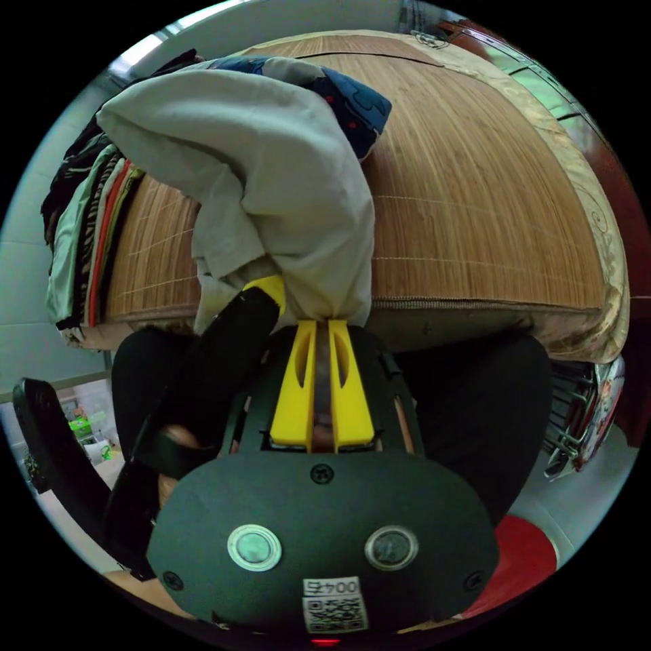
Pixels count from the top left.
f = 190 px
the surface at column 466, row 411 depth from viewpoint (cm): 17
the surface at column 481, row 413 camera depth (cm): 15
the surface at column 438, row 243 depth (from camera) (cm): 16
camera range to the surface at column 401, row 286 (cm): 16
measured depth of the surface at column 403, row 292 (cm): 16
